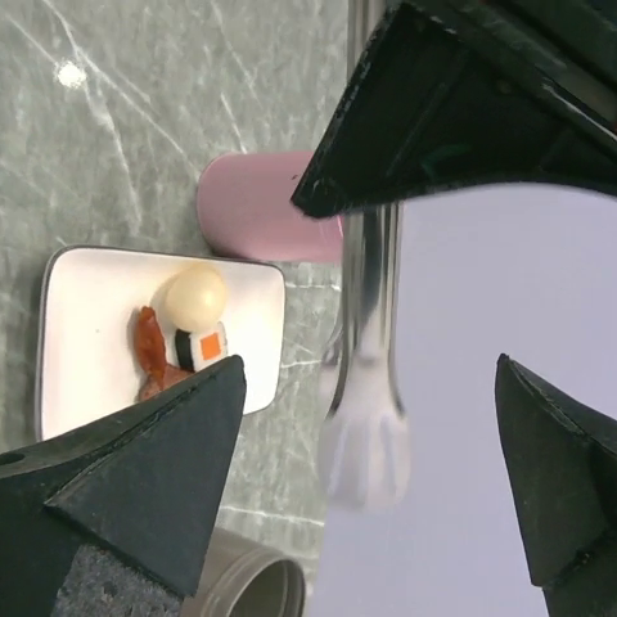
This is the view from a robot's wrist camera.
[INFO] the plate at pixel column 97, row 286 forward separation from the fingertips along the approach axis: 0.168 m.
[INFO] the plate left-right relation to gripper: Left.
